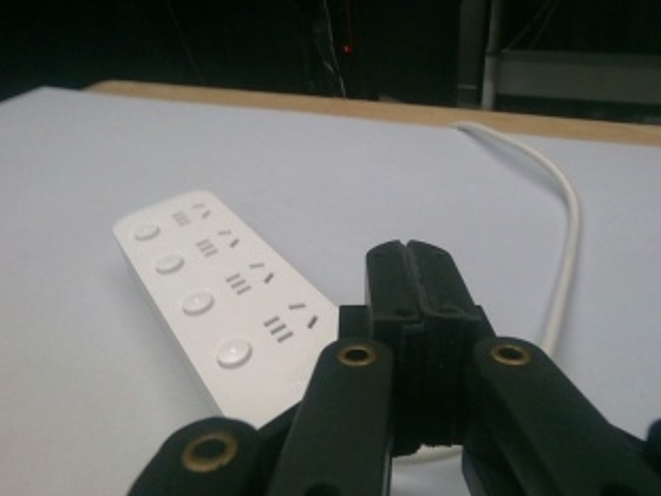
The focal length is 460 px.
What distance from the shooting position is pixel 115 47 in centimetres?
128.0

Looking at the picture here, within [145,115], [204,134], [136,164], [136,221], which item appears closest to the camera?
[136,221]

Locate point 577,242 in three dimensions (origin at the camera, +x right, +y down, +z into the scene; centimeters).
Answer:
(16.0, -0.3, 28.9)

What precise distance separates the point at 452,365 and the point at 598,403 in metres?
0.169

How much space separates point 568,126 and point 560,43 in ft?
5.288

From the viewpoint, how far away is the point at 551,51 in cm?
164.7

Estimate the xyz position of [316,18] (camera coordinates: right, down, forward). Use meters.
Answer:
(-0.054, -0.943, 1.892)

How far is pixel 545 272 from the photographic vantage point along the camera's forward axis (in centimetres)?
27.5

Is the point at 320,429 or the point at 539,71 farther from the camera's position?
the point at 539,71

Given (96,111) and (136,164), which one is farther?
(96,111)

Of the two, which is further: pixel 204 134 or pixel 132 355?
pixel 204 134

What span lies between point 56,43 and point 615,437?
1345 millimetres

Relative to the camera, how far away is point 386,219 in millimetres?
337

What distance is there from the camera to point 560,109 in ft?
5.965

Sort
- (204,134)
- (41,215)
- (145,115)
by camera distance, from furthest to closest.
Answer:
(145,115) > (204,134) > (41,215)

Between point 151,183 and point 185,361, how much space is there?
0.241 meters

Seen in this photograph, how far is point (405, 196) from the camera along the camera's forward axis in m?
0.362

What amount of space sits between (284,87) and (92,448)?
178.4cm

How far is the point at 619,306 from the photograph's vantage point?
24.7cm

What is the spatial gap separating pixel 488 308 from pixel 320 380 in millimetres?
212

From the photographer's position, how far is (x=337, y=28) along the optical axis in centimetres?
199.6

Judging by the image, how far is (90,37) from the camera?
3.927 ft

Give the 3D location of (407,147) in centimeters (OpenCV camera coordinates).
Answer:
(7.3, -9.5, 43.1)
